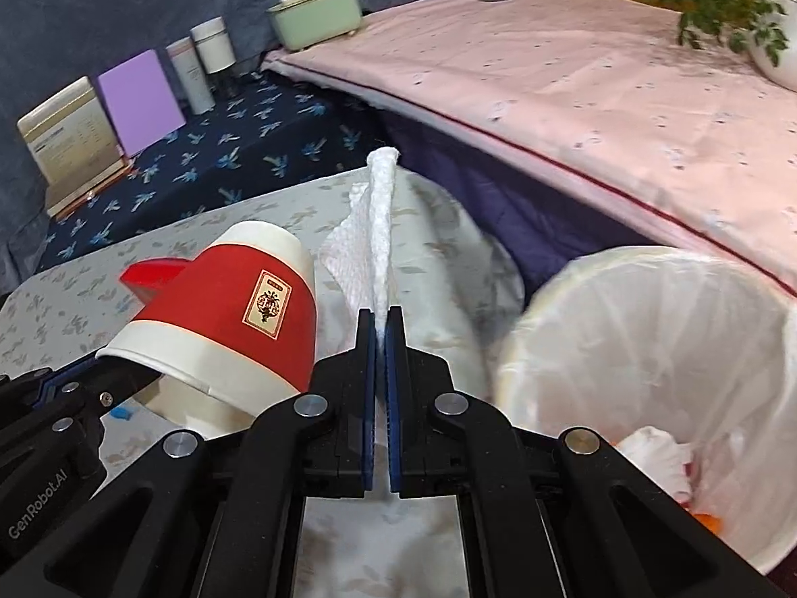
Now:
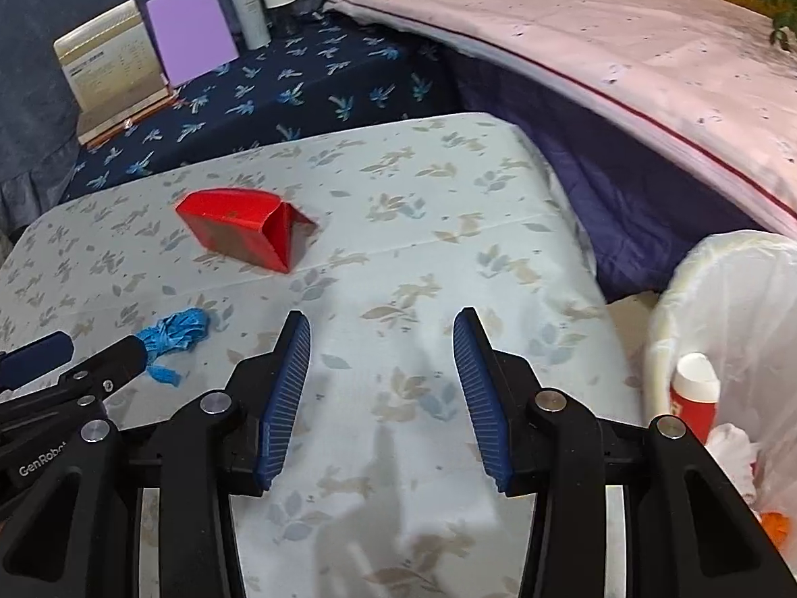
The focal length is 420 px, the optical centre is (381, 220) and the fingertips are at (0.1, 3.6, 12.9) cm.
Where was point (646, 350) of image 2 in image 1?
[493, 374]
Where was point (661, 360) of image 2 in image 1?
[506, 383]
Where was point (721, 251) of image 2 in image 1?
[586, 272]
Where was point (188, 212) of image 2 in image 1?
[131, 281]
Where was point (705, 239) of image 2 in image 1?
[571, 263]
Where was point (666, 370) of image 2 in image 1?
[512, 392]
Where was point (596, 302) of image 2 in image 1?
[459, 333]
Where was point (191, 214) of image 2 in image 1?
[134, 283]
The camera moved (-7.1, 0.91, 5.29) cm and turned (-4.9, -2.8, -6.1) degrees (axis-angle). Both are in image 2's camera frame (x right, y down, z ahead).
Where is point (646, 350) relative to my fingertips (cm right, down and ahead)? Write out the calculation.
In image 1: (493, 374)
Lens distortion: too large to triangulate
Estimated depth ≈ 18.4 cm
Right of the camera ≈ 14.2 cm
Down from the camera ≈ 7.0 cm
From the fingertips = (right, down, depth) - fingertips = (14.2, 7.0, 18.4) - (0.1, 3.6, 12.9) = (14.1, 3.4, 5.5) cm
If I closed now, would that point be between the fingertips? no
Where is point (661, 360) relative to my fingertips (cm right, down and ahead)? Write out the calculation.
In image 1: (506, 383)
Lens distortion: too large to triangulate
Estimated depth ≈ 17.3 cm
Right of the camera ≈ 14.5 cm
Down from the camera ≈ 7.3 cm
From the fingertips = (right, down, depth) - fingertips = (14.5, 7.3, 17.3) - (0.1, 3.6, 12.9) = (14.4, 3.7, 4.4) cm
If I closed now, would that point be between the fingertips? no
